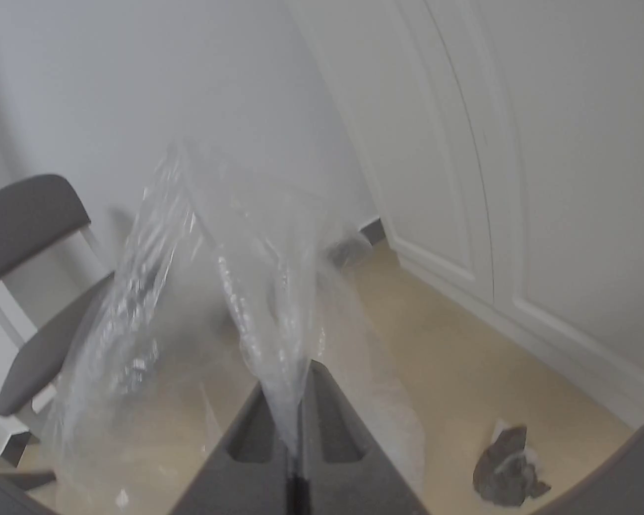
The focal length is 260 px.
Hey, which is nearer the camera, the spot at (502, 238) or the spot at (194, 42)?
The spot at (502, 238).
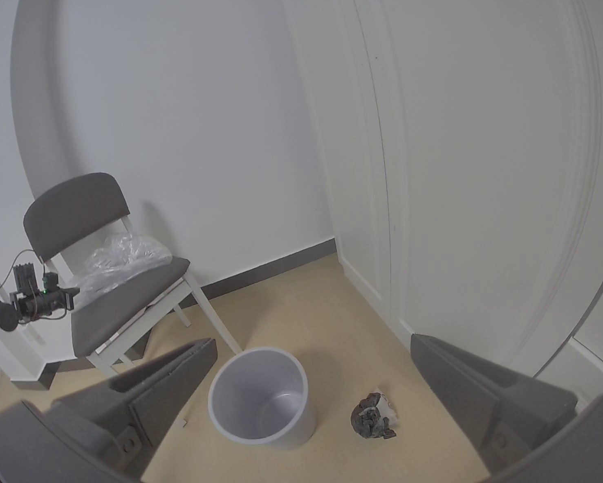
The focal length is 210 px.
Hey, which is nearer the camera, the spot at (438, 244) or the spot at (425, 314)?
The spot at (438, 244).
